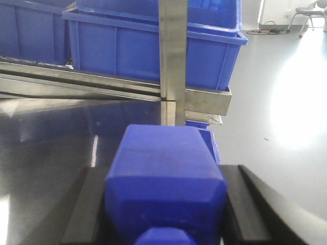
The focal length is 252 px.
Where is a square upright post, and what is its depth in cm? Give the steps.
Position in the image: (172, 55)
Edge pixels: (160, 62), (185, 62)
Span in pixels = 185 - 160 = 25 px
Physical span ≈ 6.3 cm
Distance = focal length × physical span / span in pixels = 252 × 6.3 / 25 = 63.5 cm
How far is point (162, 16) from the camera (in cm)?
56.0
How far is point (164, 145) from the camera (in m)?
0.102
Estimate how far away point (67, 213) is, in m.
0.080
